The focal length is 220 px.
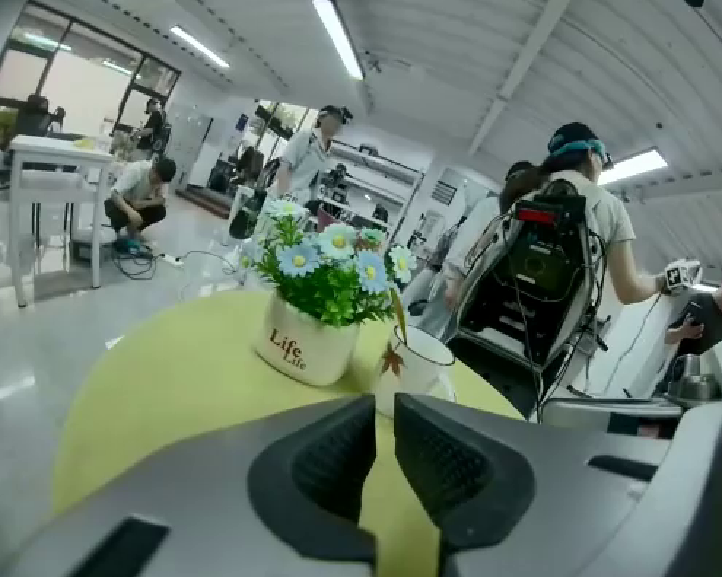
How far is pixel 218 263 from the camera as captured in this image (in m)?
2.258

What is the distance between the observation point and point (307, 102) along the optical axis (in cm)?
382.2

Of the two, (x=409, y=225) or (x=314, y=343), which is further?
(x=409, y=225)

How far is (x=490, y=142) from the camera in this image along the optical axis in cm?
282.6

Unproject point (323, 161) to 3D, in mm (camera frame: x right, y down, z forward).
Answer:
(-295, -946, 1512)

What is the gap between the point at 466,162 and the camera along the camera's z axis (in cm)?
334.5

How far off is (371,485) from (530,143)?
3.917 meters

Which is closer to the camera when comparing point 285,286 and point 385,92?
point 285,286

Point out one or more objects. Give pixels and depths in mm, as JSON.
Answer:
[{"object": "white flower pot", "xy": [307, 343], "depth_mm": 244}]

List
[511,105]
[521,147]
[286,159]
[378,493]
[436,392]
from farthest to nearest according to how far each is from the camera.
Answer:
[521,147]
[511,105]
[286,159]
[436,392]
[378,493]

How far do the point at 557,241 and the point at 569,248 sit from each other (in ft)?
0.108

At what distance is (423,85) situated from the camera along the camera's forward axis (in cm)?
233.0

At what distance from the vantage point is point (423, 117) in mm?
3140

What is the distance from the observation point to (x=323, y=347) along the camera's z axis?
9.63 inches

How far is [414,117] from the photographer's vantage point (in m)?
3.263

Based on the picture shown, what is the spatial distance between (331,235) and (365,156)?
12.421 feet

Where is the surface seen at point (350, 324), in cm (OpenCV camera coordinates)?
(-1.2, 4.1, 25.2)

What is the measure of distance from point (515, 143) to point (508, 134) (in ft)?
0.693
